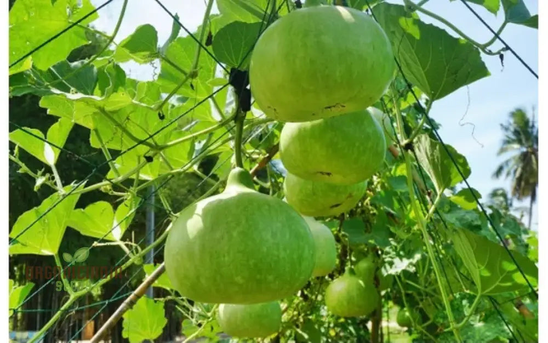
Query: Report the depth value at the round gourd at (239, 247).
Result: Close to 100.6 cm.
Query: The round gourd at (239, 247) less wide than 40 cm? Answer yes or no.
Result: yes
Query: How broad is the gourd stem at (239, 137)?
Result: 1.0 cm or so.
